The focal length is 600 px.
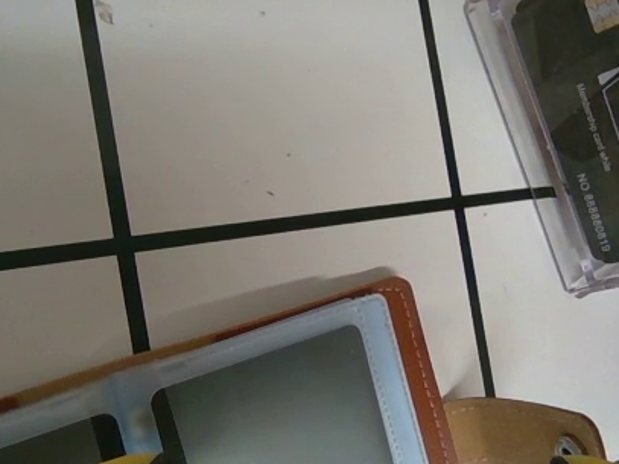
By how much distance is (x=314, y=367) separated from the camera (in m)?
0.146

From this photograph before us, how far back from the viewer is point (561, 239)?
0.663 ft

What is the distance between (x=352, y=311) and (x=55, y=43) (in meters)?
0.094

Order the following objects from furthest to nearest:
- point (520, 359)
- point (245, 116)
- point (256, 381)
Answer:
point (520, 359) > point (245, 116) > point (256, 381)

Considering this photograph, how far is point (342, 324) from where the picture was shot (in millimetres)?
151

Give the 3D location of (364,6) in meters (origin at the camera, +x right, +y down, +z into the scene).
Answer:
(0.016, -0.066, 0.180)

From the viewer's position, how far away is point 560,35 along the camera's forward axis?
19.1cm

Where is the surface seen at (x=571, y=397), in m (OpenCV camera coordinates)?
(0.089, 0.057, 0.196)

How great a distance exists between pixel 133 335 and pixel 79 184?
37mm

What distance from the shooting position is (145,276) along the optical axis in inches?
5.72

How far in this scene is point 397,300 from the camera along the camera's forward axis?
0.548 feet

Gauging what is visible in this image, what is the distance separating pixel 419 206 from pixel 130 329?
0.291 feet

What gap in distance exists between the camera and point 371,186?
0.174 meters

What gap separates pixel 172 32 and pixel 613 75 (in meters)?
0.131

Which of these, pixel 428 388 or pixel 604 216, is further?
pixel 604 216

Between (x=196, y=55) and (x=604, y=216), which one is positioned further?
(x=604, y=216)

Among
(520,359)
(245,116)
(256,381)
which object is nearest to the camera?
(256,381)

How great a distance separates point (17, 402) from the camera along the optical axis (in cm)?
12.8

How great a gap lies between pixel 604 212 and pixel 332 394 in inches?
4.47

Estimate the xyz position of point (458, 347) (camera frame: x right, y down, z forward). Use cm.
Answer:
(4.5, 3.5, 17.9)

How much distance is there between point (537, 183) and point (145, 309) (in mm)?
134

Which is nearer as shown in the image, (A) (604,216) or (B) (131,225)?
(B) (131,225)

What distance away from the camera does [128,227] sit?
145 millimetres
